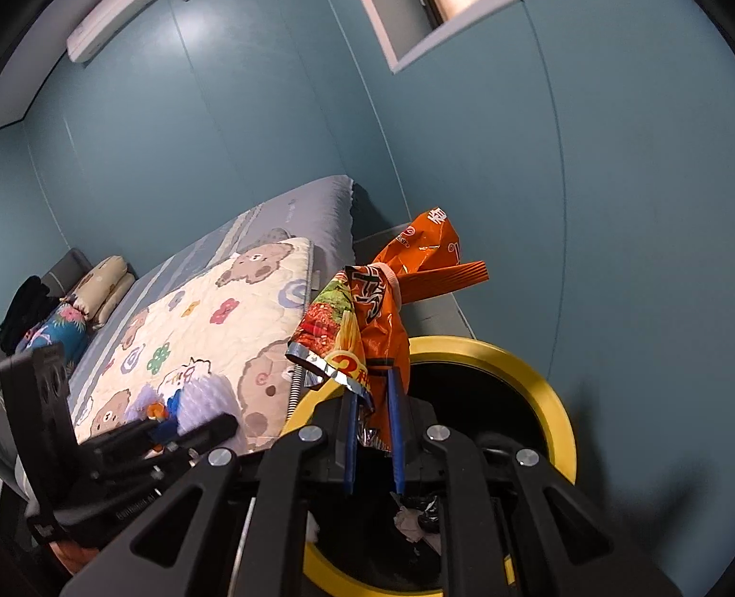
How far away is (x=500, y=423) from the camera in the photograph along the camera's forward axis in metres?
0.271

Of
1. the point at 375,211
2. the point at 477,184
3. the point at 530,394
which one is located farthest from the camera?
the point at 375,211

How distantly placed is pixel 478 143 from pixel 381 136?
4.224 ft

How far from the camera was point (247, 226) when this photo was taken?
1293mm

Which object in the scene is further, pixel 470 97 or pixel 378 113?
pixel 378 113

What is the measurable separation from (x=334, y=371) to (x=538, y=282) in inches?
14.25

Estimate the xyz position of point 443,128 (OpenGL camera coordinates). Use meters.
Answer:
(0.154, 0.349, -0.516)

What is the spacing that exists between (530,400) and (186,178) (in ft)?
6.541

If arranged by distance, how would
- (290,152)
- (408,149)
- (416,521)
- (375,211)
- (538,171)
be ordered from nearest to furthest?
1. (538,171)
2. (416,521)
3. (408,149)
4. (290,152)
5. (375,211)

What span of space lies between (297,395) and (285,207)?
1.101 metres

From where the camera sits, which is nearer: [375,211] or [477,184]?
[477,184]

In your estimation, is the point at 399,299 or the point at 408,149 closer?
the point at 399,299

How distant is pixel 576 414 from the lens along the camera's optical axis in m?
0.308

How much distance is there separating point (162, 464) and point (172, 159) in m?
1.956

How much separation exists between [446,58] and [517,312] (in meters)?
0.451

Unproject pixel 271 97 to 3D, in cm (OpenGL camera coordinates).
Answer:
(-53.8, 111.6, -127.9)

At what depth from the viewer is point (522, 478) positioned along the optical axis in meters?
0.057

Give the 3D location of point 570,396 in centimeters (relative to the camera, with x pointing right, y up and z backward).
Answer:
(28.6, -13.9, -32.4)

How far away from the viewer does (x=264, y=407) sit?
1.132ft

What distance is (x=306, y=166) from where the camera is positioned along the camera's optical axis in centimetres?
155.0

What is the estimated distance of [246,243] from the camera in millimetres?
1072

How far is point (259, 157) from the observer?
1484mm

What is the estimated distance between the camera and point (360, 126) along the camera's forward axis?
1434 millimetres
